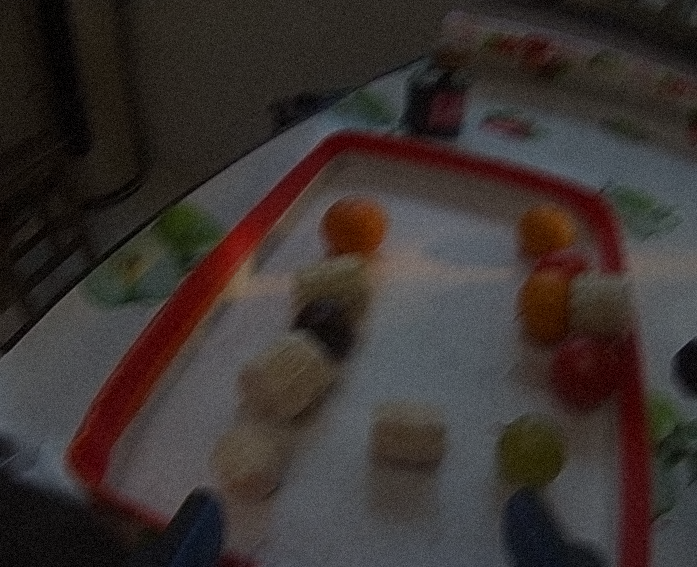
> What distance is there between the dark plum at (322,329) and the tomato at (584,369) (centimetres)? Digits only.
11.5
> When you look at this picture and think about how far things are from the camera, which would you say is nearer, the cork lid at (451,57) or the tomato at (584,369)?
tomato
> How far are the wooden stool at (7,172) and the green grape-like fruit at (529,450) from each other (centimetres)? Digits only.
149.8
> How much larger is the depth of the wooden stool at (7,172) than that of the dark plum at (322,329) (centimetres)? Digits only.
93.4
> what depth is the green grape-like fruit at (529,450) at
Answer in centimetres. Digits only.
16.1
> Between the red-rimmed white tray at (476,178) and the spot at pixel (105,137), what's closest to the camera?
red-rimmed white tray at (476,178)
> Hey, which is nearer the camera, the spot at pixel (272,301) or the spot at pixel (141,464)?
spot at pixel (141,464)
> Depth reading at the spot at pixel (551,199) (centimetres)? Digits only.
32.9
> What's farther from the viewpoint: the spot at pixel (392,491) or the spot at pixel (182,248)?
spot at pixel (182,248)
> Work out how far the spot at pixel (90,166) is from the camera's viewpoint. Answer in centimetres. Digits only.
171.9
